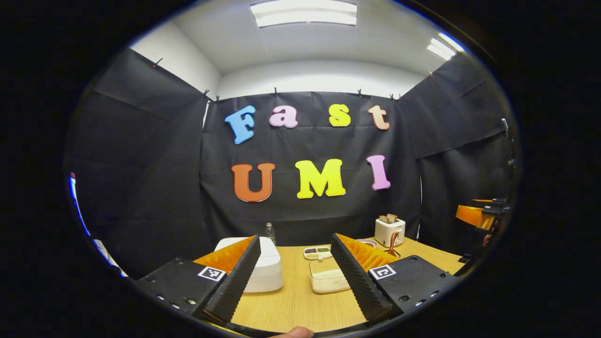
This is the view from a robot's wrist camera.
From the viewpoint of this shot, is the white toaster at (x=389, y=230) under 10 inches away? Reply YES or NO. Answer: NO.
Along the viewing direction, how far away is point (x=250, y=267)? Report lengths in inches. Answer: 3.9 inches.
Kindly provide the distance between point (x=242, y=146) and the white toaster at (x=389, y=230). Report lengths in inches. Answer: 43.7 inches.
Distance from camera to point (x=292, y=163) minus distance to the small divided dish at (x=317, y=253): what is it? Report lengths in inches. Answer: 13.3 inches.
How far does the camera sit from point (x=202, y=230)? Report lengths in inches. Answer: 31.0 inches.
